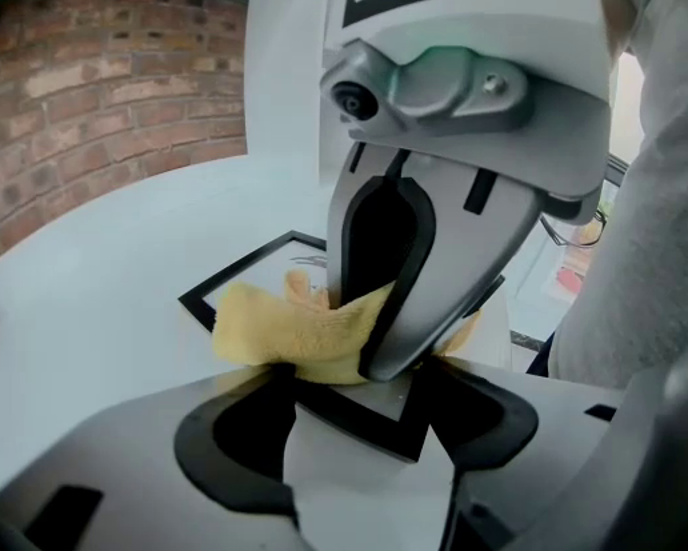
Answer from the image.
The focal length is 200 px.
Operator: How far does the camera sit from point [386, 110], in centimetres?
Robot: 6.8 cm.
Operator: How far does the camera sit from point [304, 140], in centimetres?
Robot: 35.5 cm.
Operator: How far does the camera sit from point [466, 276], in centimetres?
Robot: 6.6 cm.
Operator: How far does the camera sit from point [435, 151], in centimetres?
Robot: 6.7 cm.
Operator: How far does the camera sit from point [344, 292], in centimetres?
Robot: 11.8 cm.
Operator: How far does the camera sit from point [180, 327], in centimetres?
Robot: 13.8 cm.
